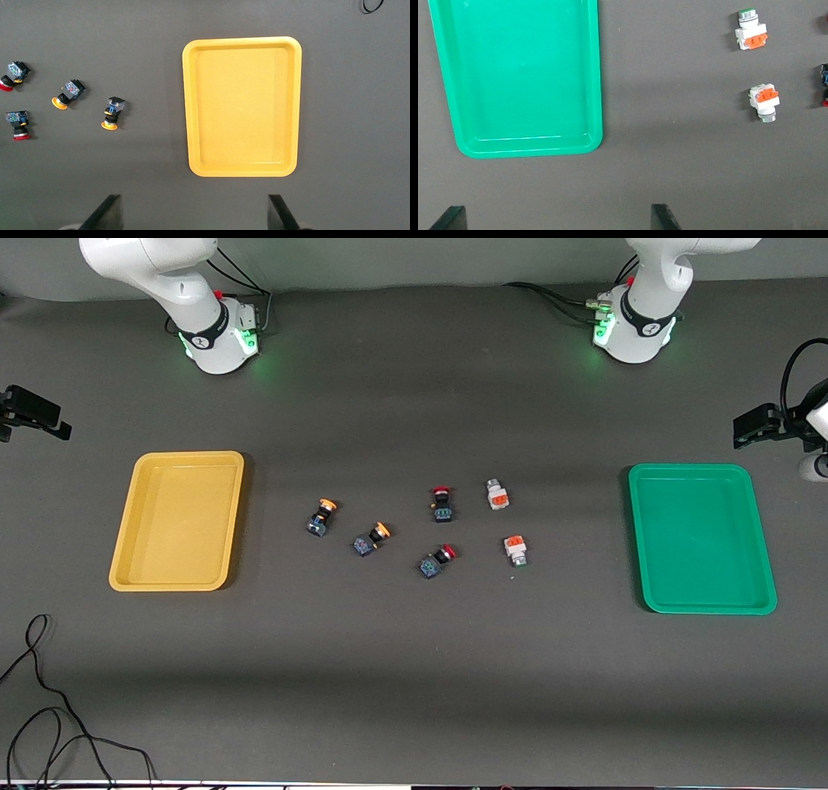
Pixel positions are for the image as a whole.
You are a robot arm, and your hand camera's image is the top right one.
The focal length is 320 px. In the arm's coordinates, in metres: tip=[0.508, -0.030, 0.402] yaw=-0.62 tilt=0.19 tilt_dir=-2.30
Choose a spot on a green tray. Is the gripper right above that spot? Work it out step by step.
Green tray: pixel (515, 54)
Spot straight below the gripper: (578, 77)
Error right in the picture ≈ -0.107 m
Error up in the picture ≈ 0.044 m
Picture right, in the arm's axes = (cos(yaw), sin(yaw)) = (cos(-0.62), sin(-0.62)) = (0.814, -0.581)
Picture up, in the arm's axes = (-sin(yaw), cos(yaw)) = (0.581, 0.814)
Move = error right × picture right + error up × picture up = -0.107 × (0.814, -0.581) + 0.044 × (0.581, 0.814) = (-0.062, 0.098) m
New position = tip + move = (0.508, -0.030) + (-0.062, 0.098) = (0.446, 0.068) m
Distance to move = √((-0.062)² + 0.098²) = 0.116 m
Lined up (within 0.02 m)? 0.116 ≥ 0.02, so no
